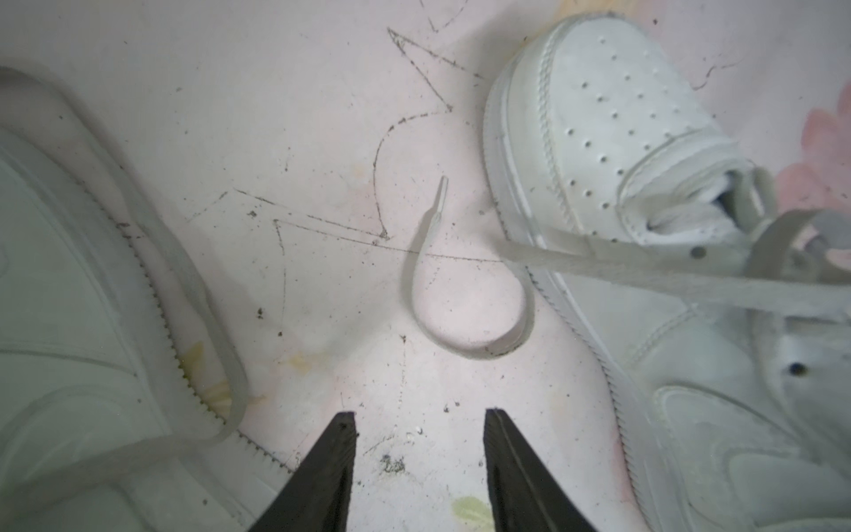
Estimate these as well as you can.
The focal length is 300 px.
- TCP lateral offset to the shoe at 651,242 (centimeters): right: 7.6
- the shoe at 651,242 depth (from camera) (centimeters): 9.8
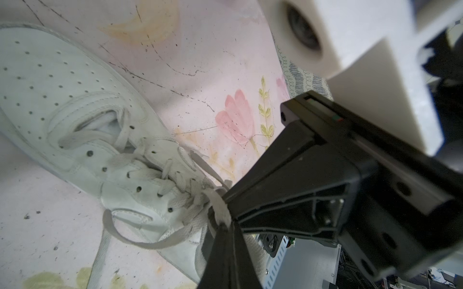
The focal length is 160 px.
- TCP lateral offset to the shoe (centimeters): left: 10.1
- the shoe depth (from camera) (centimeters): 10.8
